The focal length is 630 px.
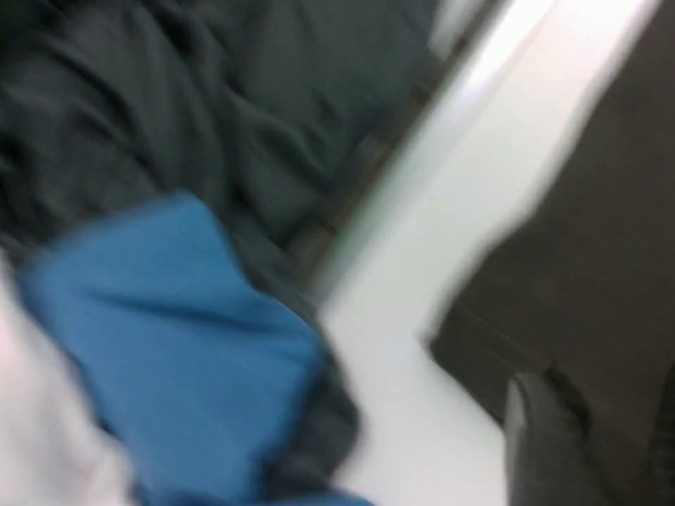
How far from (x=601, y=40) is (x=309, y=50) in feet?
0.322

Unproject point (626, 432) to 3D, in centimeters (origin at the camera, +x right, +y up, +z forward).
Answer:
(8.2, -5.1, 17.7)

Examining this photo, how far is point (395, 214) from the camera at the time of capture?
22.1 centimetres

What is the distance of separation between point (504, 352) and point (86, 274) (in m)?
0.132

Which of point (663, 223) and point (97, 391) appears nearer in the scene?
point (663, 223)

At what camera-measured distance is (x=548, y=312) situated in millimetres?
189

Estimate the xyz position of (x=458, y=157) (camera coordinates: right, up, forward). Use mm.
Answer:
(40, 32, 212)

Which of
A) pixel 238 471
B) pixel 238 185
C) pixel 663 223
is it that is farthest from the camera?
pixel 238 185

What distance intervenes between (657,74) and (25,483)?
224 millimetres

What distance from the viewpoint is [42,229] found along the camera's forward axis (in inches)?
8.52

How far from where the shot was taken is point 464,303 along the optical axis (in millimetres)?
204

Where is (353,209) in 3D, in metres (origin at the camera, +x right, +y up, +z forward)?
(0.006, 0.016, 0.229)

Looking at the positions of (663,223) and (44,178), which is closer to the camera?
(663,223)

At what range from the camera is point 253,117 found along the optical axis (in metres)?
0.227

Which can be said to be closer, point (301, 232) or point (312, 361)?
point (312, 361)

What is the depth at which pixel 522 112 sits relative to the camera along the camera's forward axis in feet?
0.665

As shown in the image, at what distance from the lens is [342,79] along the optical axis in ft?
0.724

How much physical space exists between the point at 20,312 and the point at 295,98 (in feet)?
0.369

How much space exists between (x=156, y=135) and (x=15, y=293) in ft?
0.221

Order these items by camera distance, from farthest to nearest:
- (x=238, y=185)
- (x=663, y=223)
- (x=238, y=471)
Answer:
(x=238, y=185) → (x=238, y=471) → (x=663, y=223)

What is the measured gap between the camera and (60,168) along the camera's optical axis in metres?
0.218

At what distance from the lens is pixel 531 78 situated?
0.202 metres

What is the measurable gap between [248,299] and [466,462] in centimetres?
8.7
